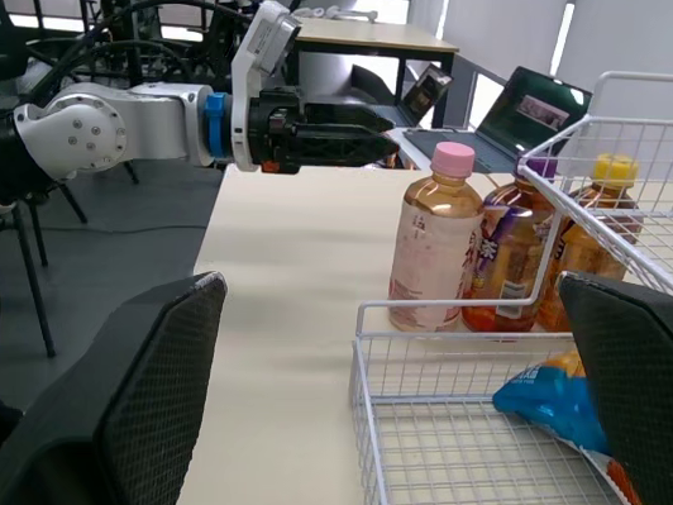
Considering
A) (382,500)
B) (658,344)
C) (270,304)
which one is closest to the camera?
(658,344)

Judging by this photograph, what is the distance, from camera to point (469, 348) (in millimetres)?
409

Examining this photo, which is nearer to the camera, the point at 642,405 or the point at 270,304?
the point at 642,405

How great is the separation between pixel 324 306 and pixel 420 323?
90mm

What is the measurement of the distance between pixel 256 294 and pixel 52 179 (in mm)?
188

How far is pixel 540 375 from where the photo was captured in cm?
31.0

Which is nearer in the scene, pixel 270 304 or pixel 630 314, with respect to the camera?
pixel 630 314

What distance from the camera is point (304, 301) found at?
0.456 meters

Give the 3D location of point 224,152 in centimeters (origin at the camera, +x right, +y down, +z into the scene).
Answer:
(-8.8, -7.8, 39.0)

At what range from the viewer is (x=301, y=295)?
0.464 meters

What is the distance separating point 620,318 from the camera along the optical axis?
0.259 ft

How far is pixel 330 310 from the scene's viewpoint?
448 mm

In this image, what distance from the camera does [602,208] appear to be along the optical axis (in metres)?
0.376

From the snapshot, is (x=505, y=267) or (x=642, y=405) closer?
(x=642, y=405)

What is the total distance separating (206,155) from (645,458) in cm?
37.1

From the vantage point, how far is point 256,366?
0.385 meters

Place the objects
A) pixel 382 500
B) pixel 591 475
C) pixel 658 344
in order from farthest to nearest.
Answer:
pixel 591 475, pixel 382 500, pixel 658 344

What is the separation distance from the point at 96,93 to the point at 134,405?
1.195ft

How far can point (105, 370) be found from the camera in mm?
64

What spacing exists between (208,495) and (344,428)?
0.309ft

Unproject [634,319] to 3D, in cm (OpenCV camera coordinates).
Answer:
(4.6, 1.0, 7.5)

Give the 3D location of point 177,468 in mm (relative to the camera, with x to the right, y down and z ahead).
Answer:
(-24, 33, 76)

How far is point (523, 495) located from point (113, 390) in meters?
0.299
